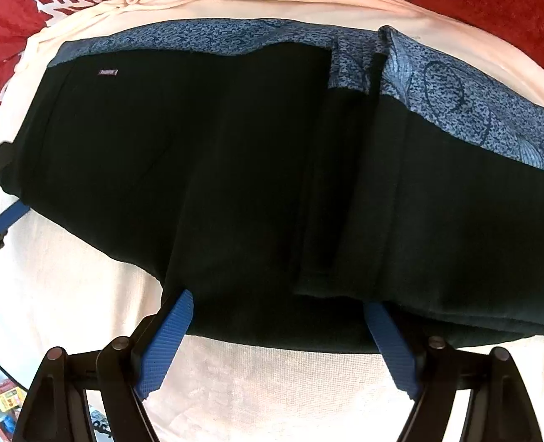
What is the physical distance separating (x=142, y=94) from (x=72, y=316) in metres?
0.213

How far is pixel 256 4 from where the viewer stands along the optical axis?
0.578 ft

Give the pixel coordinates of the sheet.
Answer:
(262,396)

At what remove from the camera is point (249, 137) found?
0.127m

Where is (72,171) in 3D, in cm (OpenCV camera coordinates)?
(-16.2, -4.0, 15.8)

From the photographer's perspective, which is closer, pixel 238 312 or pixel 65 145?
pixel 238 312

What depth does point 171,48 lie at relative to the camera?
0.518 ft

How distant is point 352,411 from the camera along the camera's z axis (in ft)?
0.389

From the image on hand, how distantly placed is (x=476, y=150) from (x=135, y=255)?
0.206 metres

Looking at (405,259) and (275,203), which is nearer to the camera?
(405,259)

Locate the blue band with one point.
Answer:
(469, 105)

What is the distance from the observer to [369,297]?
0.293 ft

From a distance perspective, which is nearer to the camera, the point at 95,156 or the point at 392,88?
the point at 392,88

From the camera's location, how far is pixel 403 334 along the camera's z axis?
72 millimetres

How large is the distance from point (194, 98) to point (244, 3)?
131 millimetres

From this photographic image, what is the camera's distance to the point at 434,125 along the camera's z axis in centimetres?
10.1

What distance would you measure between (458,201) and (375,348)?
79mm

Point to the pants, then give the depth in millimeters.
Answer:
(241, 188), 123 millimeters

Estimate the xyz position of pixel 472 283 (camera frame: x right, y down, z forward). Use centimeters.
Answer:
(8.7, 2.7, 8.4)

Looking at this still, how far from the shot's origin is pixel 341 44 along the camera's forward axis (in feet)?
0.380
